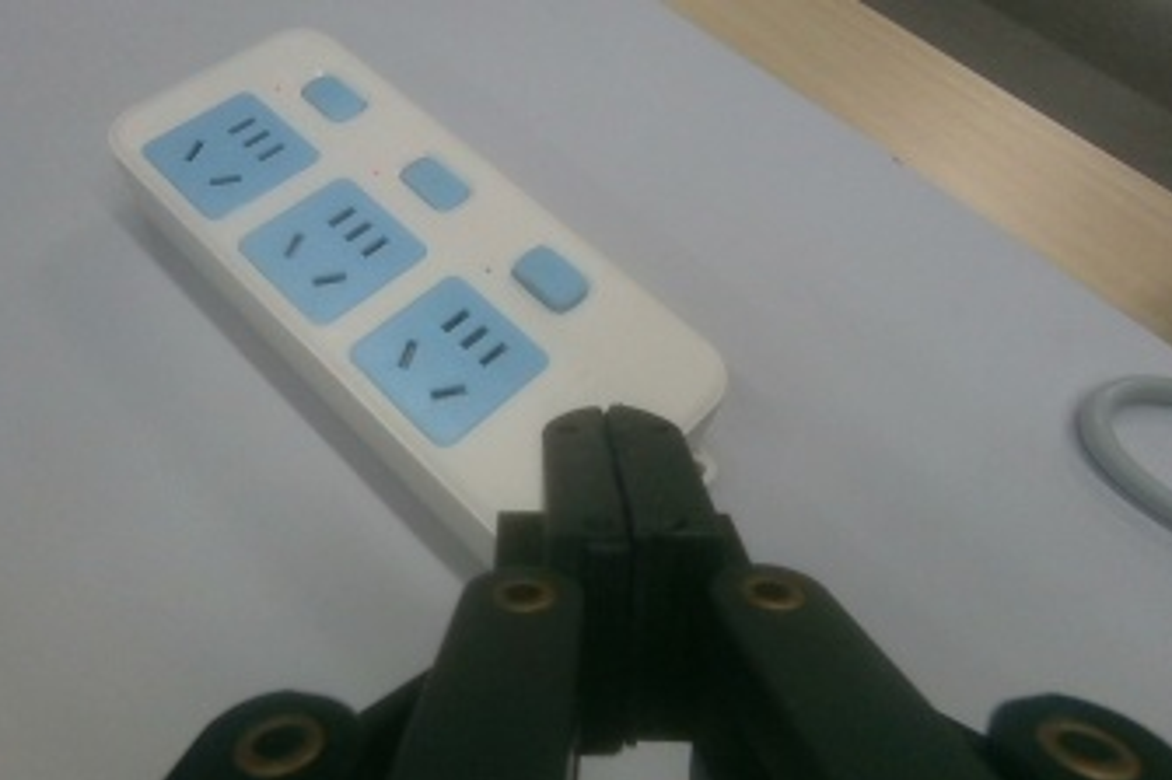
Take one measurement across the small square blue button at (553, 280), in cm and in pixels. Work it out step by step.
True span: about 1.9 cm
Edges: (523, 255), (579, 302)
Span in the image = sqrt((579 - 523)^2 + (302 - 255)^2) = 73 px
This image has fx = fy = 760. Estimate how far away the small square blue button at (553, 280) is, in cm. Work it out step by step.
Depth = focal length * true span / span in the image = 760 * 1.9 / 73 = 19.8 cm
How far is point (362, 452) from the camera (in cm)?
19.4
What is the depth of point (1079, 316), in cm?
23.2
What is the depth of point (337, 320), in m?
0.18
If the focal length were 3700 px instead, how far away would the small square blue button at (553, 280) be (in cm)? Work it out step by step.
Depth = focal length * true span / span in the image = 3700 * 1.9 / 73 = 96.3 cm
